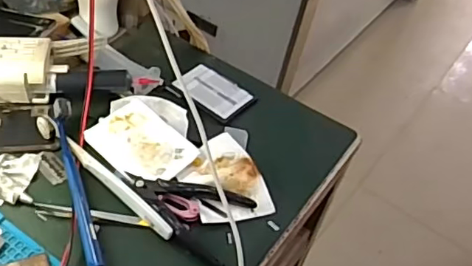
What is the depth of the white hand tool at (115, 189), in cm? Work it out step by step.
Edge pixels: (69, 142), (172, 236)
Real span across the line of sight ≈ 12.9 cm
Apparent span = √((172 - 69)² + (236 - 142)²) = 139 px
Focal length ≈ 550 px
Distance = focal length · real span / apparent span = 550 · 12.9 / 139 = 51.0 cm
